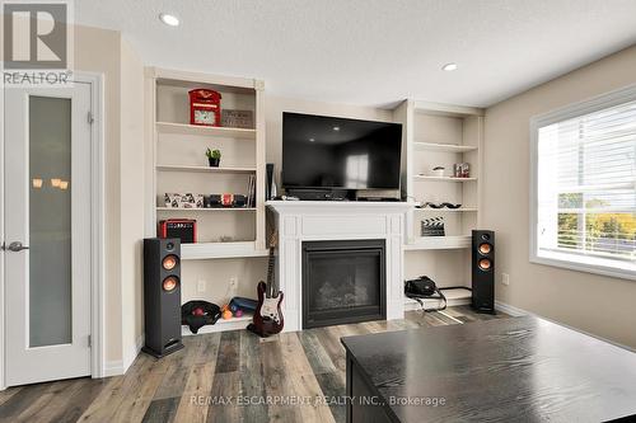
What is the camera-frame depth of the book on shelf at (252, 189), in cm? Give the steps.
Opposite edges: (252, 174), (251, 207)
True size parallel to the image plane ≈ 33.9 cm
Size in pixels = sqrt((252 - 251)^2 + (207 - 174)^2) = 33 px
Focal length ≈ 280 px
Distance = focal length * true size / size in pixels = 280 * 33.9 / 33 = 287.6 cm
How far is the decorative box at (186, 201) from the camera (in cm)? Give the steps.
Opposite edges: (164, 200), (203, 200)
True size parallel to the image plane ≈ 38.5 cm
Size in pixels = 203 - 164 = 39 px
Distance = focal length * true size / size in pixels = 280 * 38.5 / 39 = 276.4 cm
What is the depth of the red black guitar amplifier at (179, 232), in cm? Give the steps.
Opposite edges: (157, 231), (196, 231)
True size parallel to the image plane ≈ 37.6 cm
Size in pixels = 196 - 157 = 39 px
Distance = focal length * true size / size in pixels = 280 * 37.6 / 39 = 269.9 cm
